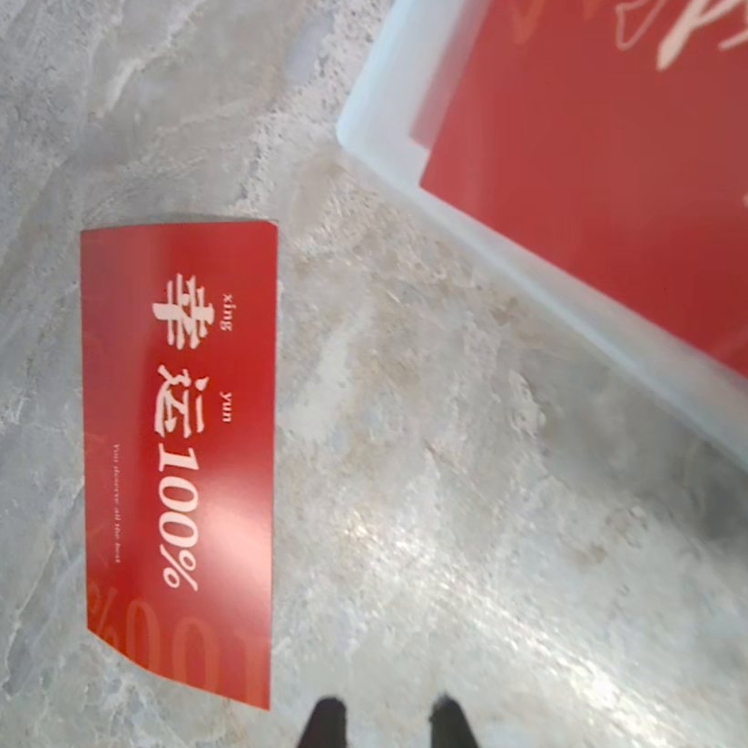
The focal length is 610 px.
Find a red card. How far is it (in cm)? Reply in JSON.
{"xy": [179, 286], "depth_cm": 20.0}
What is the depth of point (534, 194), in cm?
11.7
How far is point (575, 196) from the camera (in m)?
0.113
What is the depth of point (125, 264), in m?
0.211
